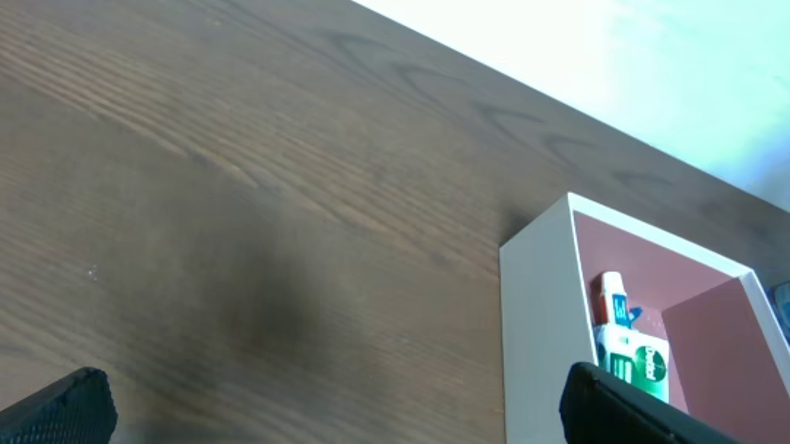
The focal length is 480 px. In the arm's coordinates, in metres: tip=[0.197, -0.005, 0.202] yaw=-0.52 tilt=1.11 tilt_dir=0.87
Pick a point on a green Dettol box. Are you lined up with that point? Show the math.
Green Dettol box: at (633, 352)
Going straight down, the gripper lands: below the image
Gap right in the image: about 0.319 m
Gap up in the image: about 0.107 m
Image right, in the arm's axes = (cos(yaw), sin(yaw)) = (cos(-0.52), sin(-0.52)) = (0.868, -0.497)
Image up, in the arm's axes = (-sin(yaw), cos(yaw)) = (0.497, 0.868)
Move = gap right * image right + gap up * image up = 0.319 * (0.868, -0.497) + 0.107 * (0.497, 0.868) = (0.330, -0.066) m
New position = tip + move = (0.197, -0.005) + (0.330, -0.066) = (0.527, -0.071) m
Length of the move = sqrt(0.330^2 + (-0.066)^2) = 0.337 m
Lined up (within 0.02 m)? 0.337 >= 0.02, so no
